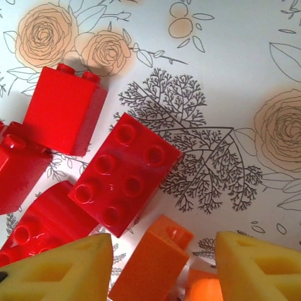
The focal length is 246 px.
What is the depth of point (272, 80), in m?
0.12
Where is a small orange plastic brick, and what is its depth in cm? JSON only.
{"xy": [147, 264], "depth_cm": 9.6}
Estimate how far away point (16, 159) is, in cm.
11.1
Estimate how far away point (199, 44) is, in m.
0.13
